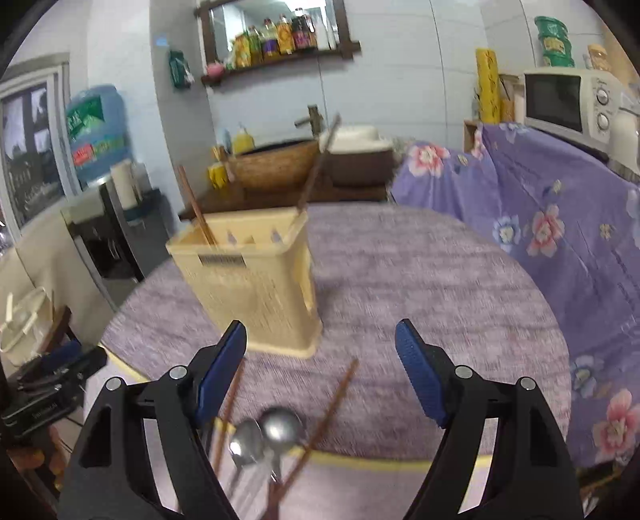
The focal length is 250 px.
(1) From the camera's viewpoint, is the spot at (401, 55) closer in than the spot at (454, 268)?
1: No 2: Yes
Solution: 1
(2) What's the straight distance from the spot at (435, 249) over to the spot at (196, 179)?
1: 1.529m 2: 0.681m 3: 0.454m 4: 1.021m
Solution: 4
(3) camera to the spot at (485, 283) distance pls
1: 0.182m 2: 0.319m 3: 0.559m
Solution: 2
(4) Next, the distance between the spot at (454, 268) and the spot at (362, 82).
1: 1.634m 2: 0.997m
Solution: 2
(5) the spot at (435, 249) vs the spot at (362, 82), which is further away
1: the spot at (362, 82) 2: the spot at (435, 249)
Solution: 1
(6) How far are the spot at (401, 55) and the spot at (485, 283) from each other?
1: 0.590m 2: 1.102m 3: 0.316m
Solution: 2
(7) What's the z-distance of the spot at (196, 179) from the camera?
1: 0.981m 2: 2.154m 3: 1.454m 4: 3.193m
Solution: 1
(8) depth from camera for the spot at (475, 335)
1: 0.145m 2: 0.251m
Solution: 2
